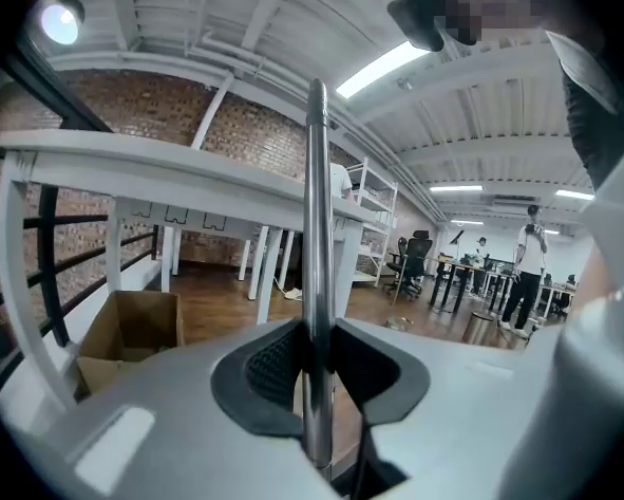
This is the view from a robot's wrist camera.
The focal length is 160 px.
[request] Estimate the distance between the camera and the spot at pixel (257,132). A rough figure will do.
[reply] approx. 1.6 m
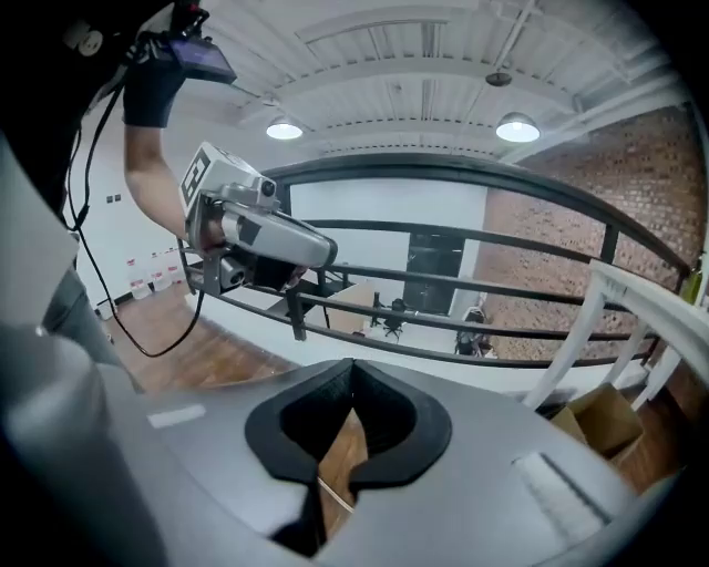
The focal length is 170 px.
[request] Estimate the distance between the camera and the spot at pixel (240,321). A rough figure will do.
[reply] approx. 0.9 m
